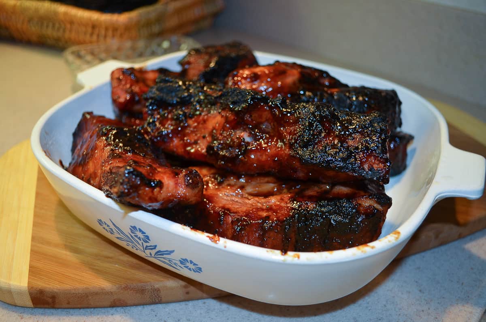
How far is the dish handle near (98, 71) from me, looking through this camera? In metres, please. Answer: 0.571 m
